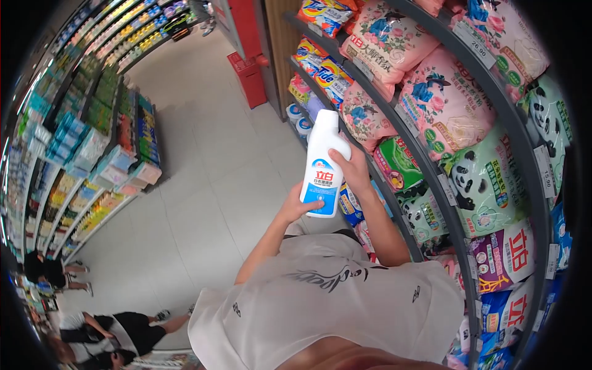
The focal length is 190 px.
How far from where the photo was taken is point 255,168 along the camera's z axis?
5.835 feet

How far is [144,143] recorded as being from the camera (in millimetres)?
1340

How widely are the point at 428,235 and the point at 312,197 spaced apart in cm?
55.2

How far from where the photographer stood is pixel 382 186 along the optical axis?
769 mm

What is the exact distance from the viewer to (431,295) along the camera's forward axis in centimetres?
17.6

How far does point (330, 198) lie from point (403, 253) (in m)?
0.24

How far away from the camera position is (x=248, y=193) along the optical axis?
5.632 feet

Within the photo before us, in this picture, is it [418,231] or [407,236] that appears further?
[407,236]

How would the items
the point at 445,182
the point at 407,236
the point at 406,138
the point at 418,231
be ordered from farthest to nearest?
the point at 407,236 > the point at 418,231 > the point at 406,138 > the point at 445,182

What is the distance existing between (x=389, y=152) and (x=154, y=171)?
1.84 meters

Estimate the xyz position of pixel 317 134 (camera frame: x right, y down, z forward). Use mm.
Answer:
(59, -113, 371)

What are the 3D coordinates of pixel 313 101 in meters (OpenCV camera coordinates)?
(0.146, -0.513, 1.013)

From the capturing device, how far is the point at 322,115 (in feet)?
1.17

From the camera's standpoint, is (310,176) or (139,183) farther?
(139,183)

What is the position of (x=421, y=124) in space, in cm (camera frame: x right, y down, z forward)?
(35.7, -17.4, 39.4)

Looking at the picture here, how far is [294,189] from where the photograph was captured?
1.477 ft

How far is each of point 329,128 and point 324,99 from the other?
611 mm

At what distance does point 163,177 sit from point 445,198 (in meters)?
2.26

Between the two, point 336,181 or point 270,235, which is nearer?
point 336,181

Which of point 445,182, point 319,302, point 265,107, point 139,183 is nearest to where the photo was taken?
point 319,302

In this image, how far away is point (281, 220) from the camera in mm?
455

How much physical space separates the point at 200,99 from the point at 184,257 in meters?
1.86

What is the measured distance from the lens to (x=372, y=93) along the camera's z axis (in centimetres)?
49.6
